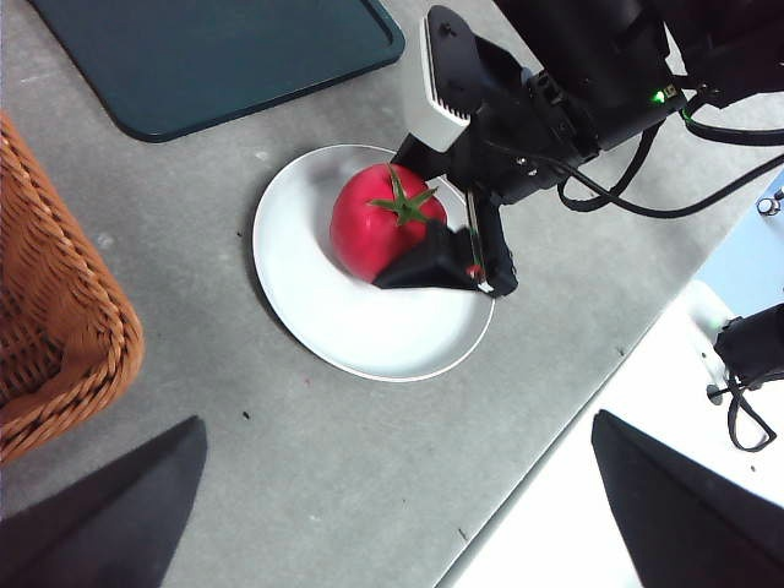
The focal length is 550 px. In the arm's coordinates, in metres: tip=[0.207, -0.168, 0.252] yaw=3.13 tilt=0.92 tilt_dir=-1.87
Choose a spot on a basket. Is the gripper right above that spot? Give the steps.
Basket: pixel (71, 342)
Spot straight below the gripper: (256, 537)
Offset right in the image ≈ -0.110 m
Offset up in the image ≈ 0.085 m
Image right, in the arm's axes = (cos(yaw), sin(yaw)) = (cos(3.13), sin(3.13)) = (-1.000, 0.012)
Image up, in the arm's axes = (-sin(yaw), cos(yaw)) = (-0.012, -1.000)
Move = offset right · image right + offset up · image up = -0.110 · (-1.000, 0.012) + 0.085 · (-0.012, -1.000) = (0.109, -0.086) m
New position = tip + move = (0.207, -0.168) + (0.109, -0.086) = (0.316, -0.254) m
Distance to move = √(0.109² + (-0.086)²) = 0.139 m
Lined up (within 0.02 m)? 0.139 ≥ 0.02, so no
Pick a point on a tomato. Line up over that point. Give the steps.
Tomato: pixel (385, 205)
Spot straight below the gripper: (256, 537)
Offset right in the image ≈ 0.042 m
Offset up in the image ≈ 0.179 m
Image right, in the arm's axes = (cos(yaw), sin(yaw)) = (cos(3.13), sin(3.13)) = (-1.000, 0.012)
Image up, in the arm's axes = (-sin(yaw), cos(yaw)) = (-0.012, -1.000)
Move = offset right · image right + offset up · image up = 0.042 · (-1.000, 0.012) + 0.179 · (-0.012, -1.000) = (-0.044, -0.178) m
New position = tip + move = (0.207, -0.168) + (-0.044, -0.178) = (0.163, -0.346) m
Distance to move = √((-0.044)² + (-0.178)²) = 0.183 m
Already lined up (within 0.02 m)? 0.183 ≥ 0.02, so no
